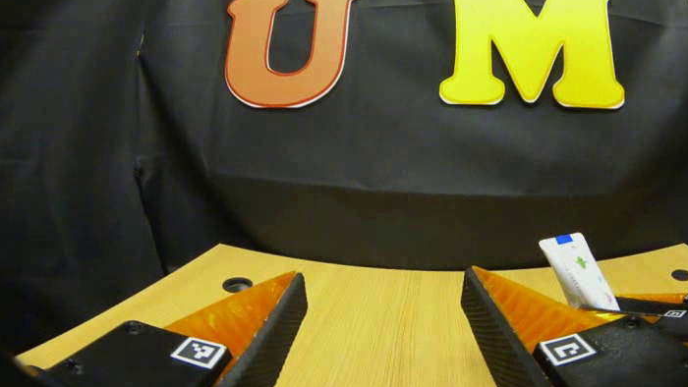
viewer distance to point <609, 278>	15 in
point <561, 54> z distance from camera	15 in
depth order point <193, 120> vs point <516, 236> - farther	Point <193, 120>
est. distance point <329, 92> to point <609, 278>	24 in
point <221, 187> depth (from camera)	22 in
